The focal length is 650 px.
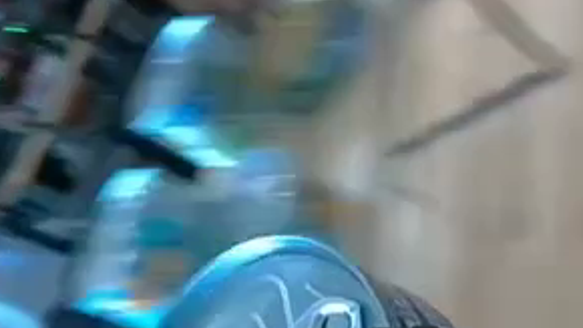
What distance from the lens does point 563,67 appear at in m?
0.453

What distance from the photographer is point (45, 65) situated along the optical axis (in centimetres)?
404.5

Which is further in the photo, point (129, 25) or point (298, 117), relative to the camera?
point (129, 25)

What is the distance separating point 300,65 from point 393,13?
0.376 meters

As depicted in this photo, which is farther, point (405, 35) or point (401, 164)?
point (405, 35)

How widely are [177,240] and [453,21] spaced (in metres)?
0.367

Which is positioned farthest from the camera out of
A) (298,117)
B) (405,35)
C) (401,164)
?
(405,35)

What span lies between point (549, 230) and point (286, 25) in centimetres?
20.2

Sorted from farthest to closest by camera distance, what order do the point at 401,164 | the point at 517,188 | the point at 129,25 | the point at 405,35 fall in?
the point at 129,25 → the point at 405,35 → the point at 401,164 → the point at 517,188

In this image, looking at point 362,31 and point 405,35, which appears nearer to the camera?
point 362,31

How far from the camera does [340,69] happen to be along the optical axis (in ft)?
1.210

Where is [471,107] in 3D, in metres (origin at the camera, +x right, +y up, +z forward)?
(0.144, 0.045, 0.520)

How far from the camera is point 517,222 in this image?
0.415 meters

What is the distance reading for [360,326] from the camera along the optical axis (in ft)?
0.418

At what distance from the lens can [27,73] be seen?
402.0 centimetres

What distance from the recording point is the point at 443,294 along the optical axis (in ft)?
1.441

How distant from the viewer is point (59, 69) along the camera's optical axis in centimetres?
402.4

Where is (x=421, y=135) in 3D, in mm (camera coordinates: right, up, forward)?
(111, 23, 558)

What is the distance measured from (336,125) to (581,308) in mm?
169

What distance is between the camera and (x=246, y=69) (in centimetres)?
42.5

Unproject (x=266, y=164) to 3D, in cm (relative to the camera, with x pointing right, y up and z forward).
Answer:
(-1.2, -0.1, 33.2)

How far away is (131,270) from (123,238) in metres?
0.023

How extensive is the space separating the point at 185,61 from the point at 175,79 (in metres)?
0.013
